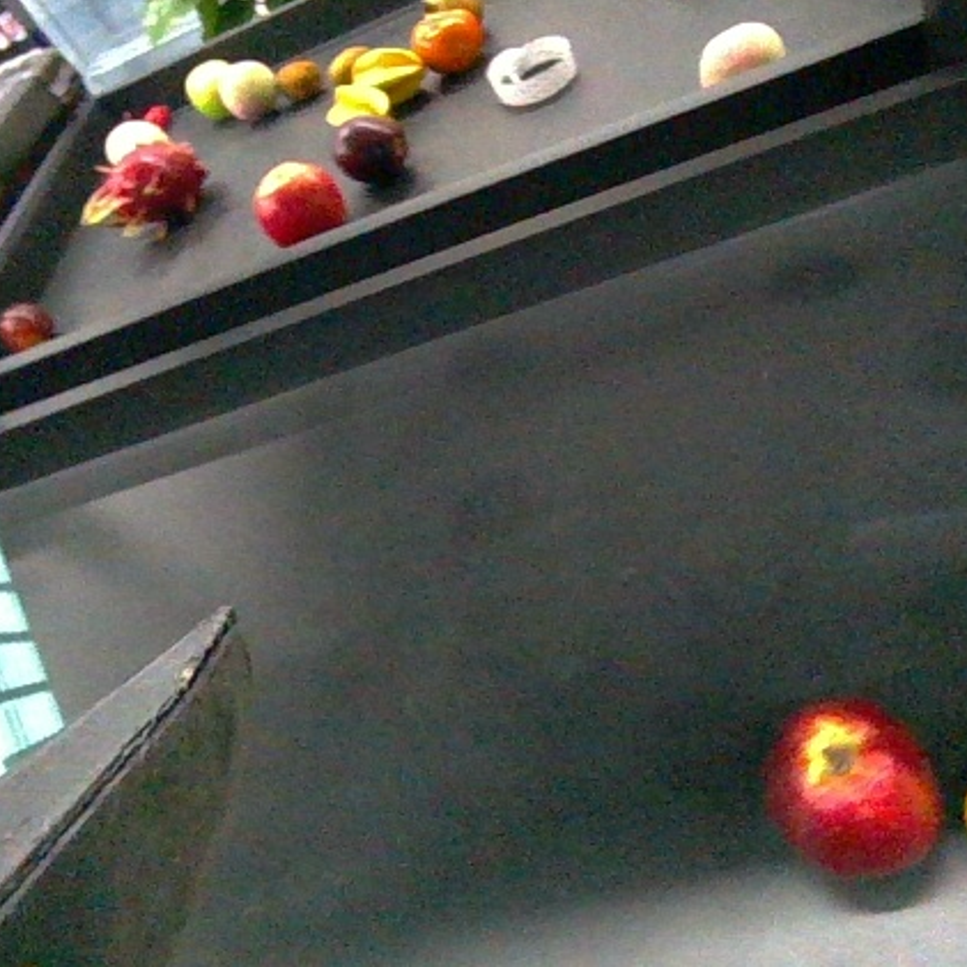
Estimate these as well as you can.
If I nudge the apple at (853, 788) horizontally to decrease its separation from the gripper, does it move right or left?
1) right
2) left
2
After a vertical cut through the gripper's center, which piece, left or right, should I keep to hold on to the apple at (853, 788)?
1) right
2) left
1
